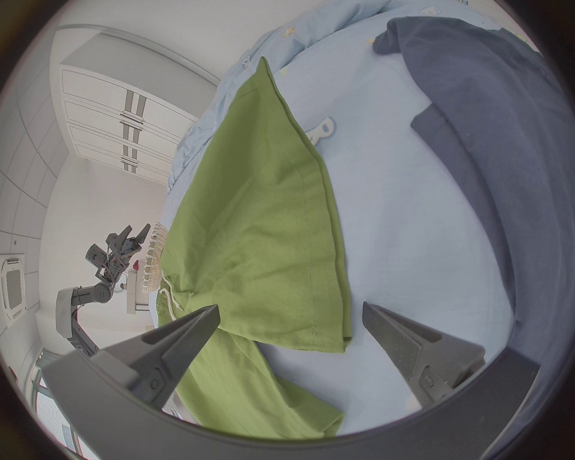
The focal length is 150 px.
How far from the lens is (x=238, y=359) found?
0.427 feet

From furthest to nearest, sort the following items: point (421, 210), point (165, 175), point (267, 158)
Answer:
point (165, 175), point (267, 158), point (421, 210)

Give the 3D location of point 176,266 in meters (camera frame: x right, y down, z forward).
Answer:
(-0.212, 0.069, 0.256)

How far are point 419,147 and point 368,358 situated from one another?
0.15m

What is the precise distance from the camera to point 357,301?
0.300 ft

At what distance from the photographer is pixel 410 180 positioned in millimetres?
85

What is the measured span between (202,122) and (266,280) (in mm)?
662

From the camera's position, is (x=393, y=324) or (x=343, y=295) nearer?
(x=393, y=324)

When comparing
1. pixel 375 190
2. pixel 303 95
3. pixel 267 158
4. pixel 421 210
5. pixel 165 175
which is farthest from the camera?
pixel 165 175

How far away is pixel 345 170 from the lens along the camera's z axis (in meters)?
0.12

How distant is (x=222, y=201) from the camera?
170mm

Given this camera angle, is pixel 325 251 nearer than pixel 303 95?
Yes

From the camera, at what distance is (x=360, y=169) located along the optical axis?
110 millimetres

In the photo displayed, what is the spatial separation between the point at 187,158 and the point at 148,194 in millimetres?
2267

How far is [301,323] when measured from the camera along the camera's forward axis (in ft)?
0.35

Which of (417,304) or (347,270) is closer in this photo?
(417,304)

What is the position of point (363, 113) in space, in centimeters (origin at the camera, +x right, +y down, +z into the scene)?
(7.1, -11.0, 11.5)

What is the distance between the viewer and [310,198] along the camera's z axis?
130 mm

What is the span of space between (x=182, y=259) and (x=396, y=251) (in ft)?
0.87

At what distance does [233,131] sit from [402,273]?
6.91 inches

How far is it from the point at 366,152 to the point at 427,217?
0.224 feet

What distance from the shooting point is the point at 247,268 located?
162mm

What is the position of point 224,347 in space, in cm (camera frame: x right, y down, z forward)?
(-7.3, 13.6, 14.7)
